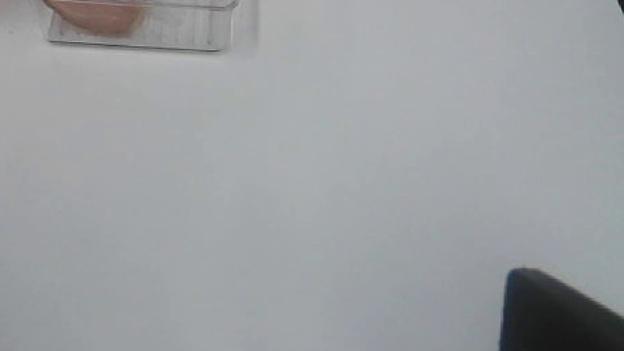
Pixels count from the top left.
I want to know how far the bacon strip at (106, 18) is from the camera. Measure in inches. Digits only.
Answer:
17.2
For alignment with the bacon strip at (106, 18), would you move the gripper left or right?
Answer:
left
